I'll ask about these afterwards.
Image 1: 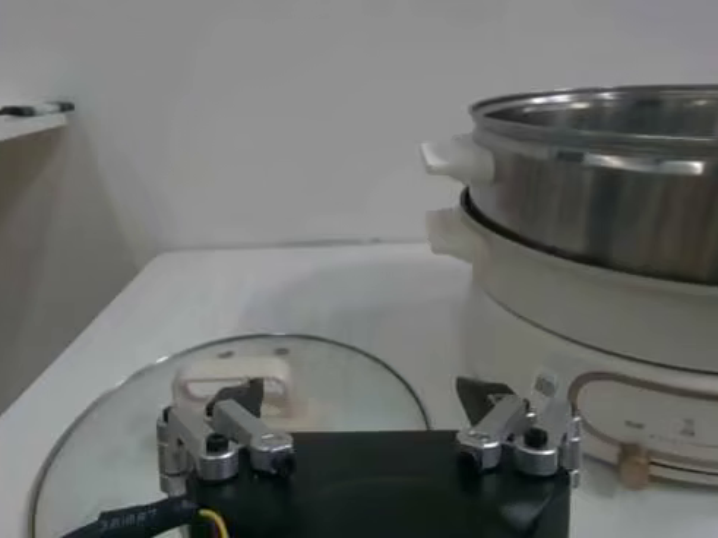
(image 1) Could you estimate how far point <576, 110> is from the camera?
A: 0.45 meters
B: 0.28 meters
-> A
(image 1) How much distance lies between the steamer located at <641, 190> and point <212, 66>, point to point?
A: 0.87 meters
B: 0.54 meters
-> B
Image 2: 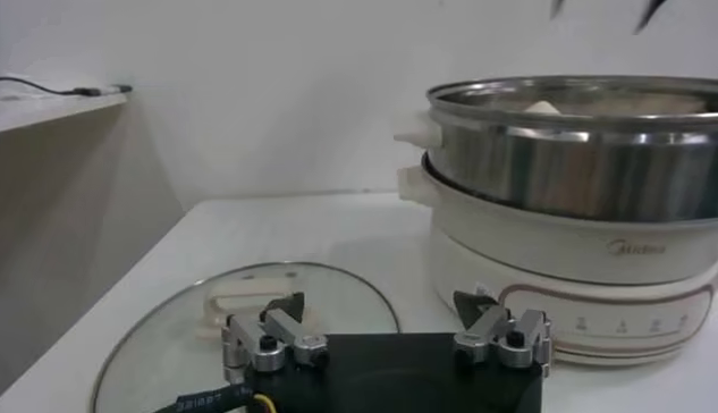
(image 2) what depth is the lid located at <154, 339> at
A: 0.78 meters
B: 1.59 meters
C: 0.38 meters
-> C
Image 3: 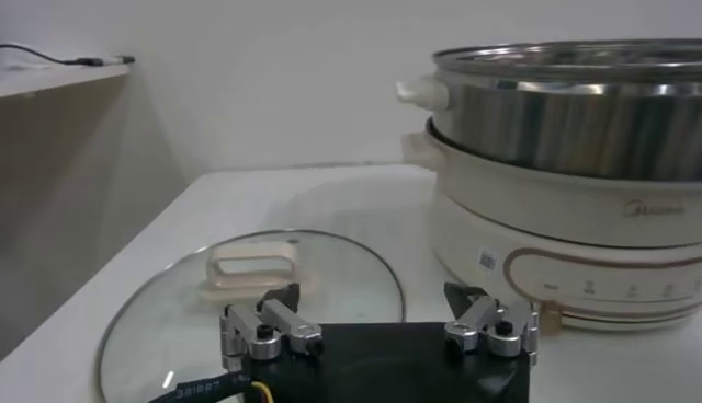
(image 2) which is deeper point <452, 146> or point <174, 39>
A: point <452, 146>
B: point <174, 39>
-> B
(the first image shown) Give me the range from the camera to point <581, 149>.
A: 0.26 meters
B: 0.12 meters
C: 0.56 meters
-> A
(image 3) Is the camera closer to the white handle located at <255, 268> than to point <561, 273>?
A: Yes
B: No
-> B
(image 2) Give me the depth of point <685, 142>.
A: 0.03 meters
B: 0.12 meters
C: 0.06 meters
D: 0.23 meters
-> D
